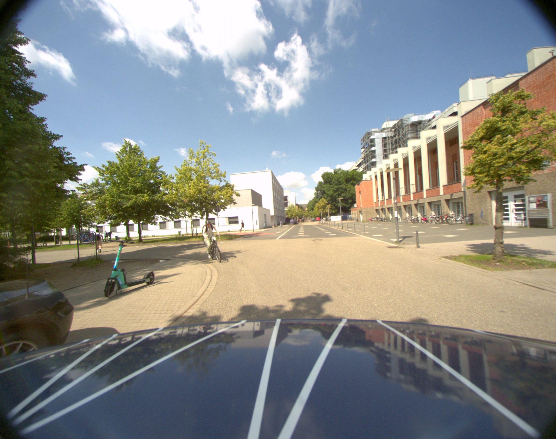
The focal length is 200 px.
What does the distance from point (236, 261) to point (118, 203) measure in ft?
49.2

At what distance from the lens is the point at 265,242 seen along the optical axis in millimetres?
14094

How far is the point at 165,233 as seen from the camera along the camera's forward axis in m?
39.2

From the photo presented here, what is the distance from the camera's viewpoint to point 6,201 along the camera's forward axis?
18.9ft

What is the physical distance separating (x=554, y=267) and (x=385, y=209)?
3647cm

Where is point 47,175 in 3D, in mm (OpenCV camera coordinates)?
(-7665, -1535, 6469)

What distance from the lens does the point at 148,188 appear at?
18581 millimetres

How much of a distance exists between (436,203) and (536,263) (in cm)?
2183

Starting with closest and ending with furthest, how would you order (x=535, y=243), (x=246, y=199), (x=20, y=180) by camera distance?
(x=20, y=180) → (x=535, y=243) → (x=246, y=199)

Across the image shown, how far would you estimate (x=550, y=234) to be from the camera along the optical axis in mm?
9079

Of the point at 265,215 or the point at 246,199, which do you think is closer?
the point at 246,199

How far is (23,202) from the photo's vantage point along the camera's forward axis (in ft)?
19.8

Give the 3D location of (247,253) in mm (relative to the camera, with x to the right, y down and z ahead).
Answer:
(-1642, 1626, 10160)

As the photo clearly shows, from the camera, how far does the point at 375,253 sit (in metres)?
8.16

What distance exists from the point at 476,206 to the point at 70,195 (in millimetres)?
25352

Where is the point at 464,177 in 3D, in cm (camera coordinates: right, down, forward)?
(554, -132, 585)

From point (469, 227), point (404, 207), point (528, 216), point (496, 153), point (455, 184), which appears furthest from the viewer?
point (404, 207)

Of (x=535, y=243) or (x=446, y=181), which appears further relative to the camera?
(x=446, y=181)

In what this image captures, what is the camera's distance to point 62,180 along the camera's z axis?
732 cm

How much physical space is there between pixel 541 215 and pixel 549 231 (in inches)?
65.0

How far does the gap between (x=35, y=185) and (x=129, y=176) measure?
484 inches

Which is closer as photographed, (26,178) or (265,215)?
(26,178)

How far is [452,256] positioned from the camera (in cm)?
684
